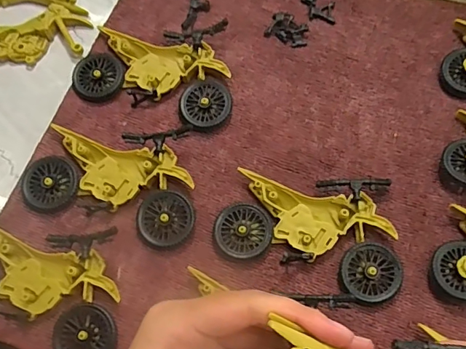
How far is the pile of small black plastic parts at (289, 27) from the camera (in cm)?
34.8
